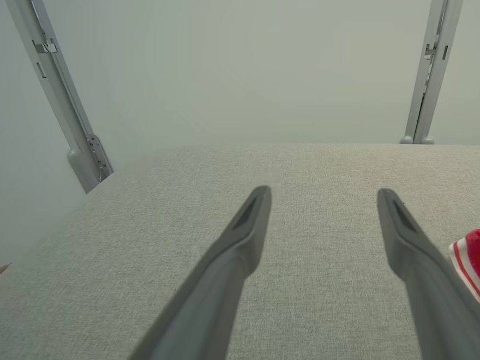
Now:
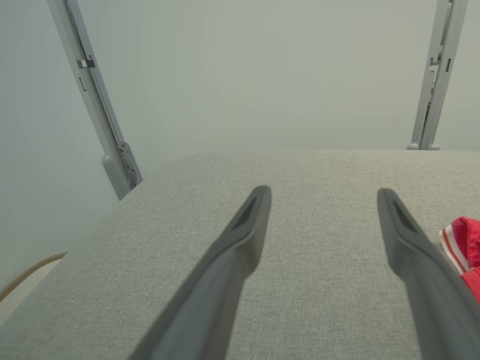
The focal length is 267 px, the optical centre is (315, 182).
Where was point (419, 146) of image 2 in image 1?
[413, 139]
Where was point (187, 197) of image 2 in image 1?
[148, 202]
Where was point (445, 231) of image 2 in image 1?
[457, 245]
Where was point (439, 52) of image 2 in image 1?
[435, 41]
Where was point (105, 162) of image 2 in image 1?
[71, 158]
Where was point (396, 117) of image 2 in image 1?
[388, 109]
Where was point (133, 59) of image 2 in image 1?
[99, 42]
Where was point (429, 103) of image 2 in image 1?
[424, 94]
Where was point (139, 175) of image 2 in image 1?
[111, 170]
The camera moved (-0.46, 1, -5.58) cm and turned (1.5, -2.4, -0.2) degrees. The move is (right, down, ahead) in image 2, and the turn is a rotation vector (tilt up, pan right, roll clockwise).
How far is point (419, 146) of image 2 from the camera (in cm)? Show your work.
Match in image 1: (413, 139)
Lens distortion: small
Without the rotation = (413, 139) rotated by (-1.5, 2.4, 0.2) degrees = (426, 146)
Disparity in x = 426 - 419 = 7 px, too small to triangulate
Depth by eye ≈ 90.1 cm
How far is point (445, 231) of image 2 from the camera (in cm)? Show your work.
Match in image 1: (457, 245)
Lens distortion: small
Without the rotation = (457, 245) rotated by (-1.5, 2.4, 0.2) degrees = (472, 255)
Disparity in x = 472 - 445 = 27 px
Pixels from centre = 472 - 315 = 157 px
Depth = (focal length · move right - pixels from centre · move ahead) / disparity = (267 · (-0.46) - 157 · (-5.58)) / 27 = (-122.82 - (-876.06)) / 27 = 753.24 / 27 = 27.9 cm
